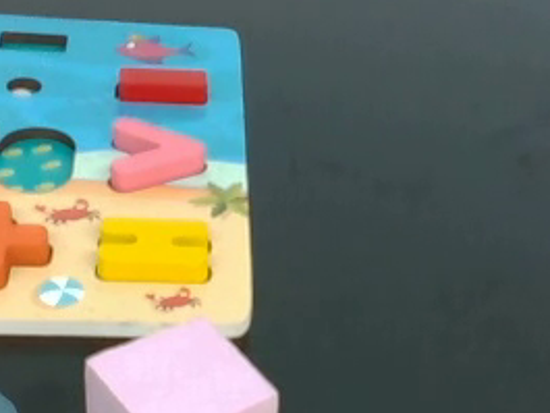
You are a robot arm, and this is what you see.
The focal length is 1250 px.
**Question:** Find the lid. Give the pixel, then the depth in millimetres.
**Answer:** I can't see the lid here.

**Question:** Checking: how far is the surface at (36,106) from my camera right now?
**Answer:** Close to 391 millimeters.

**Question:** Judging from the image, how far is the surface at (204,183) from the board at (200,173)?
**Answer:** Approximately 5 millimeters.

